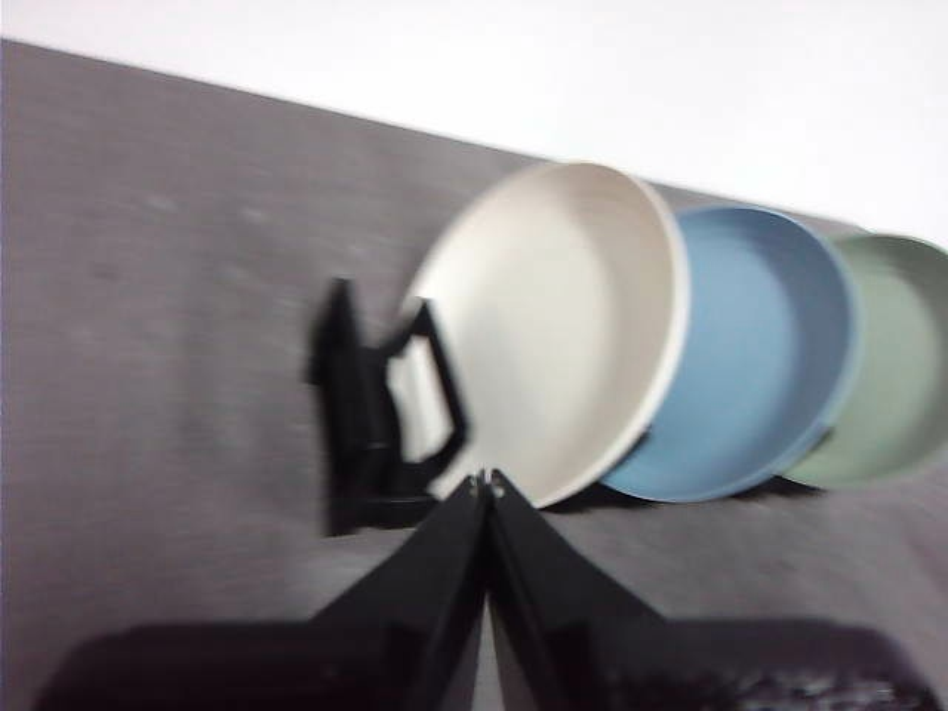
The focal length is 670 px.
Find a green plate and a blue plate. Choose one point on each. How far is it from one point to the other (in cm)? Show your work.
Green plate: pixel (890, 430), depth: about 48.1 cm
Blue plate: pixel (768, 362), depth: about 41.4 cm
Gap in the image plane: about 12.5 cm
Depth gap = 48.1 - 41.4 = 6.7 cm
Total distance = sqrt(gap in the image plane^2 + depth gap^2) = sqrt(12.5^2 + 6.7^2) = 14.2 cm
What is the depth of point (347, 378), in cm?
34.8
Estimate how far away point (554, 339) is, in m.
0.393
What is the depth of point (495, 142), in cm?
76.2
